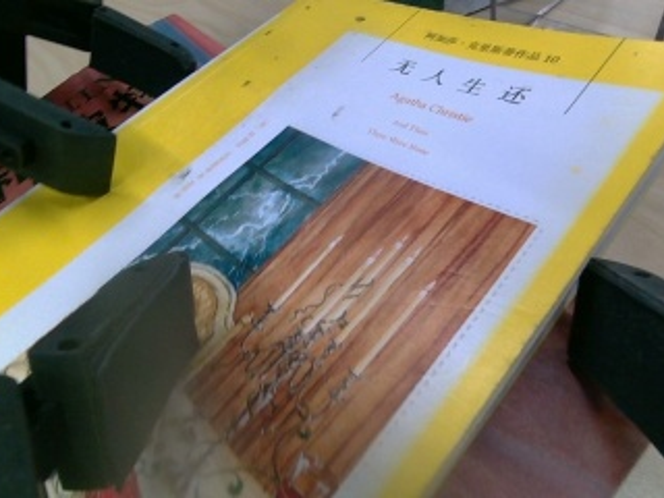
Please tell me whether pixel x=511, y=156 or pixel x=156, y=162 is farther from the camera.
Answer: pixel x=156, y=162
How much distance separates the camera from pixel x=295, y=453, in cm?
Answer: 6.9
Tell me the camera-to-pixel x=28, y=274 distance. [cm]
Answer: 10.7
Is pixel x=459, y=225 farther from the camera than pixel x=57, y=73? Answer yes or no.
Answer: no
